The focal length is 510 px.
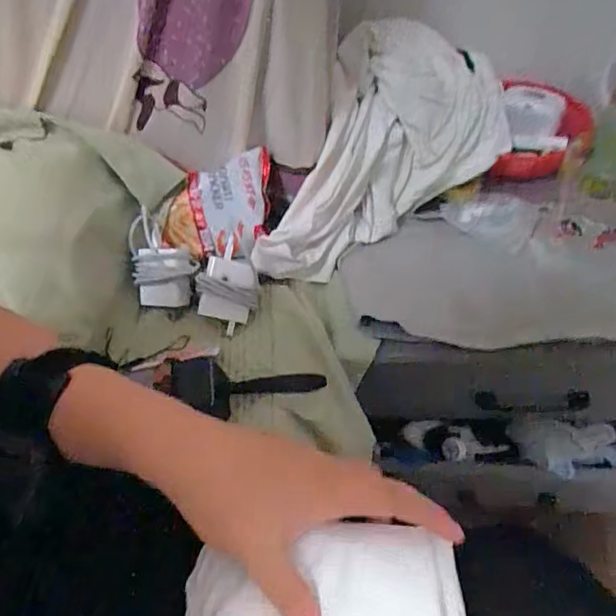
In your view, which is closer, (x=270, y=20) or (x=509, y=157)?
(x=270, y=20)

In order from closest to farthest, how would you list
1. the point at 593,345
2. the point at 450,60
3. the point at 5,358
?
the point at 5,358
the point at 593,345
the point at 450,60

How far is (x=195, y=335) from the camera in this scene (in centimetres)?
54.4

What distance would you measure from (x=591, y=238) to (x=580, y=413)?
220mm

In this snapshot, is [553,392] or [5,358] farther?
[553,392]

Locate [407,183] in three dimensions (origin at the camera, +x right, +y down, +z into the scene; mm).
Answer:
(119, -148, 608)

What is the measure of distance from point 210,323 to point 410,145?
305 millimetres

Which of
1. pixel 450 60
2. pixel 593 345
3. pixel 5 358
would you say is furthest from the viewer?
pixel 450 60

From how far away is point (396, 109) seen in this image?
22.12 inches

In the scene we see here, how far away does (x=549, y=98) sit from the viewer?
0.658 m

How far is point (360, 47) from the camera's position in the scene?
615 mm

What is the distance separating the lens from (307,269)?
580 millimetres

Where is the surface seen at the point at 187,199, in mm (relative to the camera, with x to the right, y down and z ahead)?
(-130, -117, 550)

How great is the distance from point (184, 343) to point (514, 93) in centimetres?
52.9

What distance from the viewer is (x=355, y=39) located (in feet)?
1.953

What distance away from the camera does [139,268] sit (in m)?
0.538

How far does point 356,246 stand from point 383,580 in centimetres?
39.8

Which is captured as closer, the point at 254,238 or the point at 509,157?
the point at 254,238

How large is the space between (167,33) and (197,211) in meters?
0.177

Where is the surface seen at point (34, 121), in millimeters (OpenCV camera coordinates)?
(-274, -186, 510)

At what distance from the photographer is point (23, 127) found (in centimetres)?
51.4

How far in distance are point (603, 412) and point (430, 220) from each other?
12.29 inches

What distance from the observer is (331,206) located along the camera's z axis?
577mm
